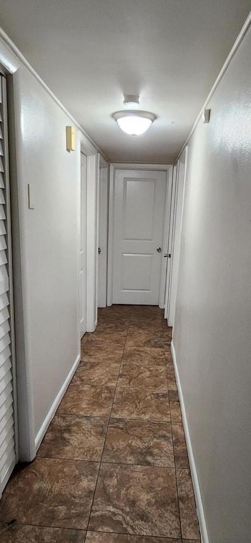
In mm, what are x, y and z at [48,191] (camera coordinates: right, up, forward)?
(-445, 456, 1969)

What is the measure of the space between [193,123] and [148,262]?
259 cm

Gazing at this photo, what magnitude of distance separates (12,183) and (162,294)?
357 cm

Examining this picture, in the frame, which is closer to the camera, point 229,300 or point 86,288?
point 229,300

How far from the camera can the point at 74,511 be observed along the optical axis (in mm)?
1489

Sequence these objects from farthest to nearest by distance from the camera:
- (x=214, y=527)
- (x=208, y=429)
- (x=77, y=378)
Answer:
(x=77, y=378)
(x=208, y=429)
(x=214, y=527)

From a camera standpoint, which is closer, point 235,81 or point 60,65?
point 235,81

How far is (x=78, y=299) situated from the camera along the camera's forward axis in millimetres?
2910

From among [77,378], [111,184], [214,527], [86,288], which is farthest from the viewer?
[111,184]

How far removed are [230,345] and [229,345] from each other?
0.7 inches

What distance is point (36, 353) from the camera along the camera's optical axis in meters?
1.83

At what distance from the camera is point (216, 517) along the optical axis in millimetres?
1165

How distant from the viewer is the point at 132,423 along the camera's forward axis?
2.18 m

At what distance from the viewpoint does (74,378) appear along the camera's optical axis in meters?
2.78

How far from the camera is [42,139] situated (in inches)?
73.0

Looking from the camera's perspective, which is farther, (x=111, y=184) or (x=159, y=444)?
(x=111, y=184)

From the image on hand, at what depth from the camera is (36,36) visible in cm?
137

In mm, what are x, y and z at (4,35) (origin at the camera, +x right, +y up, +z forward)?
(-463, 897, 1352)

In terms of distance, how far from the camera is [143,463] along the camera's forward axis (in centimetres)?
182

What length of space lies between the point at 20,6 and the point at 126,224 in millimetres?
3598

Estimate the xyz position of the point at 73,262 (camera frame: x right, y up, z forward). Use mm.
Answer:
(-419, 60, 2678)

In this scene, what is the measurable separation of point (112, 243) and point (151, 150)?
1.54 meters

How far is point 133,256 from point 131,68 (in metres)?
3.35
